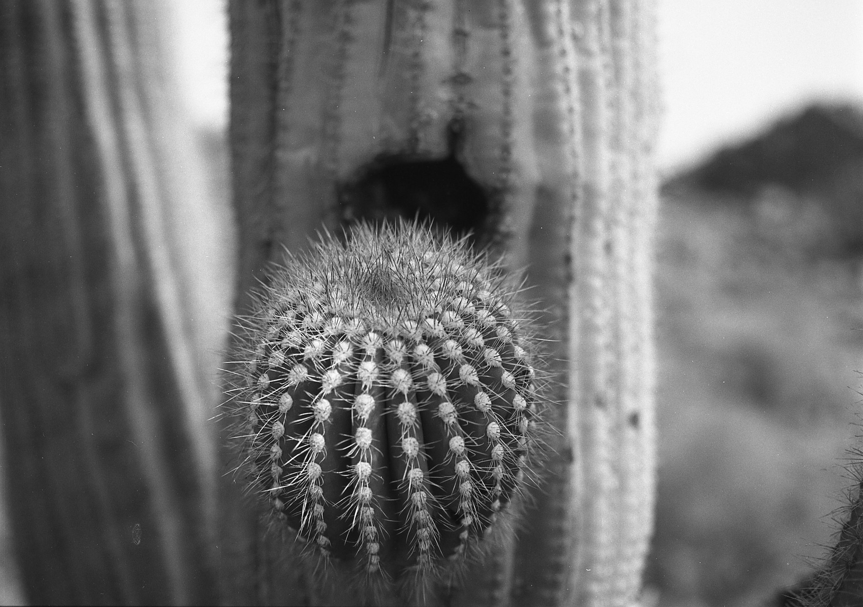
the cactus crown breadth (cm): 19.8
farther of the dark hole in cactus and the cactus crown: dark hole in cactus
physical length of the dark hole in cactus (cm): 12.5
